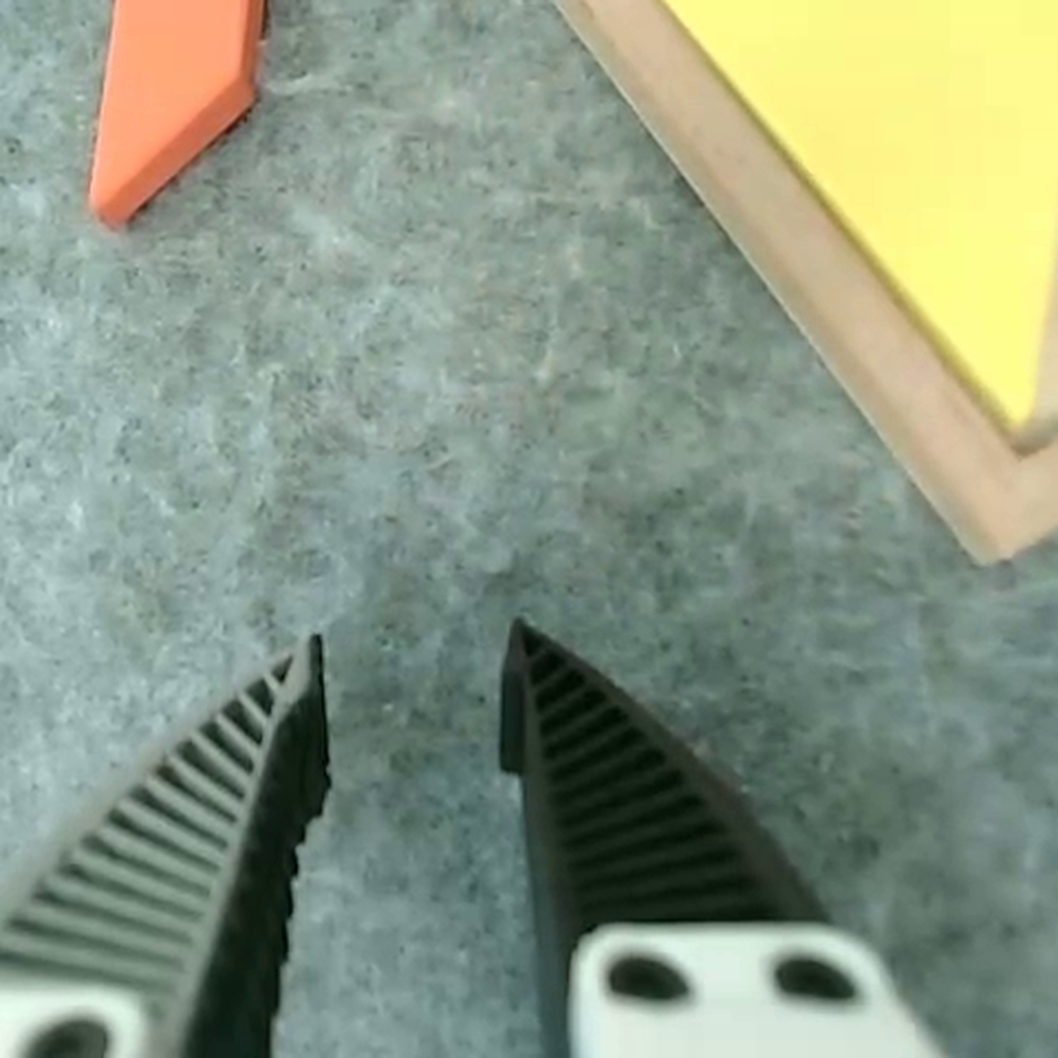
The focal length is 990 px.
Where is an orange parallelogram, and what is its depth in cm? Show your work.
Location: (175, 89)
Opposite edges: (102, 102), (239, 120)
Apparent size = sqrt((239 - 102)^2 + (120 - 102)^2) = 138 px
Real size: about 2.4 cm
Distance = focal length * real size / apparent size = 990 * 2.4 / 138 = 17.2 cm
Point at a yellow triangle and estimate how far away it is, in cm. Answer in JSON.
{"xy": [918, 155], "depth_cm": 14.5}
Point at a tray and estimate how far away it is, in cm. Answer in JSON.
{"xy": [821, 309], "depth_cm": 14.3}
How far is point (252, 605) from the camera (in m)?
0.155
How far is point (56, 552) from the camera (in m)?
0.163
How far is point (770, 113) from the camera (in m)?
0.151
